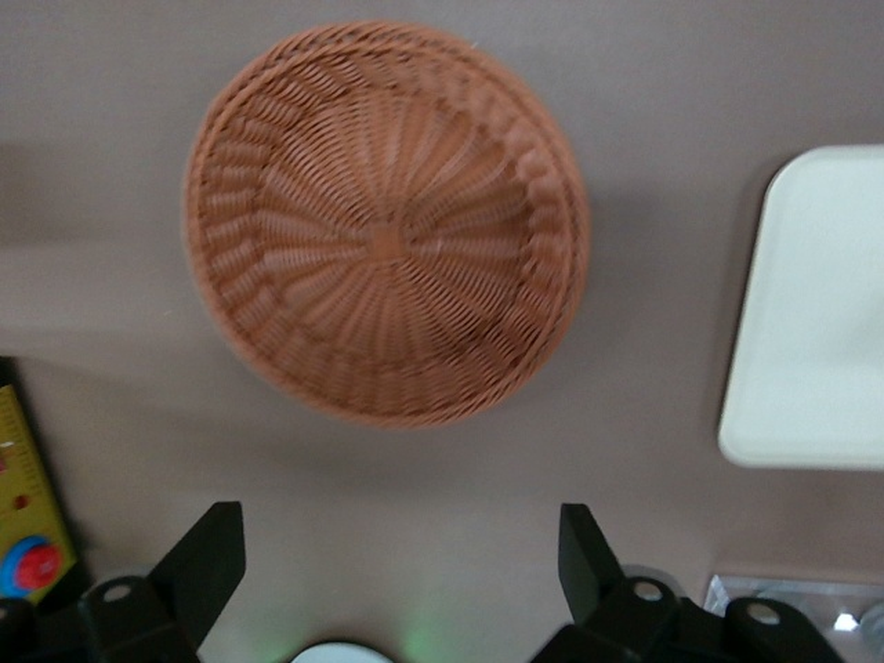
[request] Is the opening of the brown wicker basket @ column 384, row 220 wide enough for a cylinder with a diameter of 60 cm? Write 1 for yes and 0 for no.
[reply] 0
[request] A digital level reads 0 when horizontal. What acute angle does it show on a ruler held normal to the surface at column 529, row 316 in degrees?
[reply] 34
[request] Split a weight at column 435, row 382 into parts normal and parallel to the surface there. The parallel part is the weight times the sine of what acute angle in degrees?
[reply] 48
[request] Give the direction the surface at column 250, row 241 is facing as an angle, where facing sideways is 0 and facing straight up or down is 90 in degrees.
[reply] 39
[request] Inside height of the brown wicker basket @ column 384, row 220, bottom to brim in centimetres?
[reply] 5
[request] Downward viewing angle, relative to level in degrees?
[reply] 66
